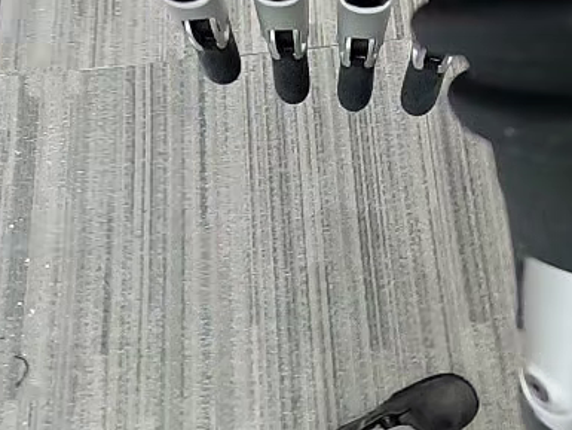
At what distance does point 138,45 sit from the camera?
2.414 ft

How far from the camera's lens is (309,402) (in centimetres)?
57.4

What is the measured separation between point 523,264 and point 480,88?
0.101 ft

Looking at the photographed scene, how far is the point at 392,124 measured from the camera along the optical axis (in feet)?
2.110

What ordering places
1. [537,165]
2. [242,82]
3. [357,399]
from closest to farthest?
[537,165] < [357,399] < [242,82]

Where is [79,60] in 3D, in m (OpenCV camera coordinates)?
(-0.318, -0.240, 0.744)

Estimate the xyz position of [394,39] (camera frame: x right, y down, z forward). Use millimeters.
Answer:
(161, -261, 675)

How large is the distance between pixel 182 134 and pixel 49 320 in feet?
1.013

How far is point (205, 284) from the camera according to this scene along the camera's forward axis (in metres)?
0.629

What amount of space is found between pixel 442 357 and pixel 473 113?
1.824 ft

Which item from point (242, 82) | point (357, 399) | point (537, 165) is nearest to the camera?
point (537, 165)

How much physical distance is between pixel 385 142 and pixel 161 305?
378 millimetres

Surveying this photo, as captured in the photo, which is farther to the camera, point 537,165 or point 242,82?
point 242,82

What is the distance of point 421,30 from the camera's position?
70 millimetres

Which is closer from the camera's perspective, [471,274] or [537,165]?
[537,165]

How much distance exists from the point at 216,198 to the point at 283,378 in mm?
257

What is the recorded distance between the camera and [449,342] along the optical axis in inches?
22.21

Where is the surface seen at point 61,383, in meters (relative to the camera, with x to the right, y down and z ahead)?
(-0.288, 0.217, 0.626)

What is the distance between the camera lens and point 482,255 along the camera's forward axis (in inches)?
22.93

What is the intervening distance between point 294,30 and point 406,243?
1.571 ft

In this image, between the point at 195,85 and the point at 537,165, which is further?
the point at 195,85

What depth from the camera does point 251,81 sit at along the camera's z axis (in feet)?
2.273

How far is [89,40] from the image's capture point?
0.751 metres
